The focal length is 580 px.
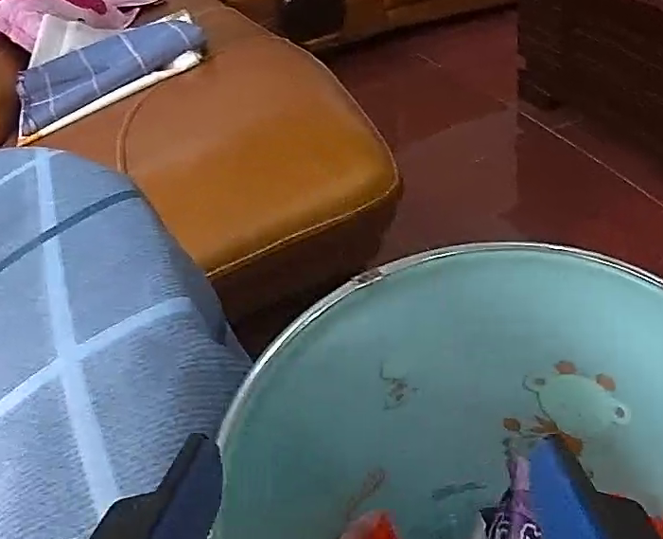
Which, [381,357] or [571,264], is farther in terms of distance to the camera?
[381,357]

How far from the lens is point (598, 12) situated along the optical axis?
42.36 inches

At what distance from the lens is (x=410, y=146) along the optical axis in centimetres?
143.4

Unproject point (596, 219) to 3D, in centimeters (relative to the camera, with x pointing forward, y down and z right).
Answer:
(112.7, -10.9, 54.9)

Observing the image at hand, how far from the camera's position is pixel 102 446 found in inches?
7.61

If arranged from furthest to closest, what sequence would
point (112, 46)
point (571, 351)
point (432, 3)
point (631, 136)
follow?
point (432, 3) → point (631, 136) → point (112, 46) → point (571, 351)

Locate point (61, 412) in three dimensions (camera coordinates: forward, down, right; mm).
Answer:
(209, 55, -107)

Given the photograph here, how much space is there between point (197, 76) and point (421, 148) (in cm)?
64.4

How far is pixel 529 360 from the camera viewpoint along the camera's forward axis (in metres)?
0.287

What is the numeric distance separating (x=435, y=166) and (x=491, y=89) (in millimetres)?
405

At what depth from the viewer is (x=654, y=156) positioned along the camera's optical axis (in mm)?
1148

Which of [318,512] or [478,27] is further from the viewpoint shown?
[478,27]

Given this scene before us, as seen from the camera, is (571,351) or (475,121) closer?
(571,351)

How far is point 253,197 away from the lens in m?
0.778

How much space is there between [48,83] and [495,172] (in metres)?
0.983

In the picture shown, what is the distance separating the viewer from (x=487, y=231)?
1167mm

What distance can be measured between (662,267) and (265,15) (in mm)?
1298

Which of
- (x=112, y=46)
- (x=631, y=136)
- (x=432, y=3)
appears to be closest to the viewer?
(x=112, y=46)

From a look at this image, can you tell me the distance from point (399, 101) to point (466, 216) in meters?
0.537

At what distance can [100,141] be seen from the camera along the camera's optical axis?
2.844ft

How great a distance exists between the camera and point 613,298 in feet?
0.770

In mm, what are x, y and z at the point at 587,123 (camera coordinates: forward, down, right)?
(1372, -383, 653)

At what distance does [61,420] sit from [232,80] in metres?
0.822
